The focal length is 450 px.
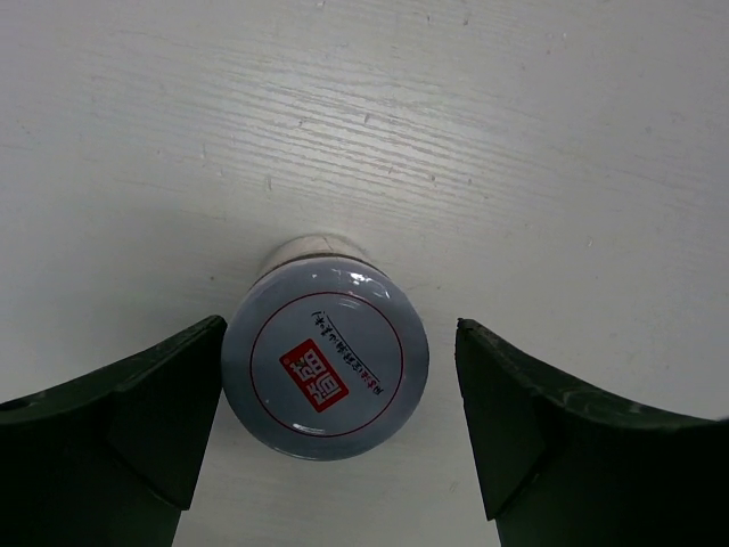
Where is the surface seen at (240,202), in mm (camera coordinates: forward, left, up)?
(211, 54, 36)

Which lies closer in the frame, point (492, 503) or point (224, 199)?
point (492, 503)

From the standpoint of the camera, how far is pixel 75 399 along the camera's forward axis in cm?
7.9

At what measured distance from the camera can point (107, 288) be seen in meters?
0.21

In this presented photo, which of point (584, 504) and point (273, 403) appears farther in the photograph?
point (273, 403)

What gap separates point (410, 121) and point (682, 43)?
0.14 m

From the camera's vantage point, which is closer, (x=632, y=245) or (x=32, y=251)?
(x=32, y=251)

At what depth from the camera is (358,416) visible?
13.3 centimetres

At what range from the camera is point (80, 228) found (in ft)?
0.67

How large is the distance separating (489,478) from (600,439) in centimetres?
5.8

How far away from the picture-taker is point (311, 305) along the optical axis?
126 mm

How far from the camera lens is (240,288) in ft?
0.71

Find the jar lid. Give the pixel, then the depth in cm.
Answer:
(325, 358), 12.9 cm

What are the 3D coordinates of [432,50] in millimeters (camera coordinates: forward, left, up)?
(209, -36, 107)

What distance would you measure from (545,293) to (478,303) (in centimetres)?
3.6

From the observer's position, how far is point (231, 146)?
206 millimetres

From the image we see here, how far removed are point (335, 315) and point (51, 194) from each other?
0.16 m

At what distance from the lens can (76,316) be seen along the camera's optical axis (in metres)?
0.21
